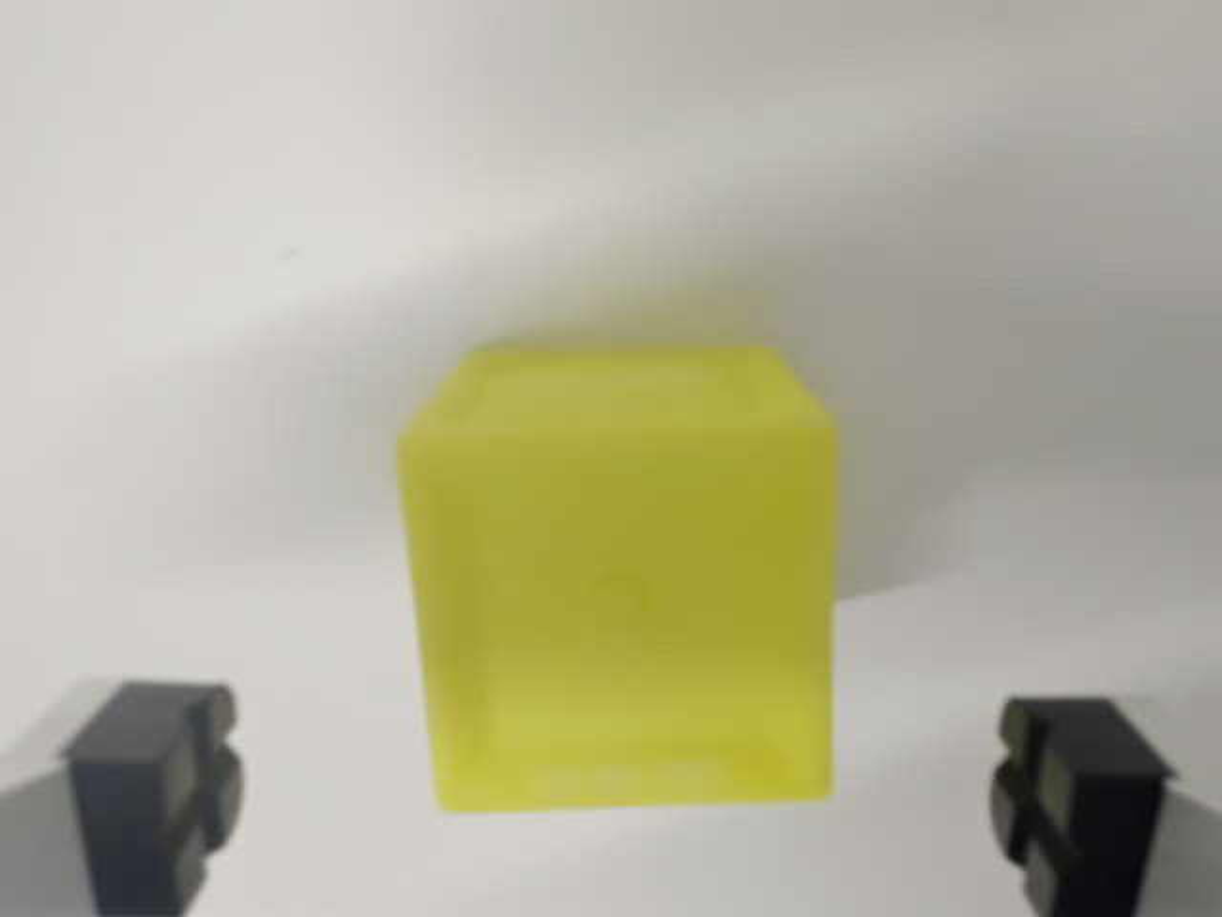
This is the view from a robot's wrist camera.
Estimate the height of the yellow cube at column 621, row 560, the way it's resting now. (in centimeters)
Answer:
5.5 centimetres
